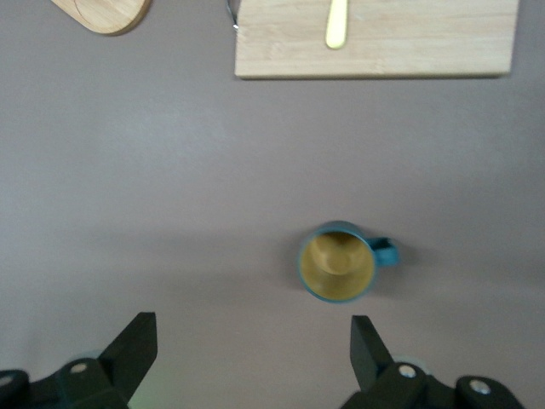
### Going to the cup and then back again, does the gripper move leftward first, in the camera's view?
no

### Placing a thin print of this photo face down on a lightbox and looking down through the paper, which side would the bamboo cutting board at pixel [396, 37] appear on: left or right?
left

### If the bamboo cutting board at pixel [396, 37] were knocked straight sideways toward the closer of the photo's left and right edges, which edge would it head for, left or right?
right

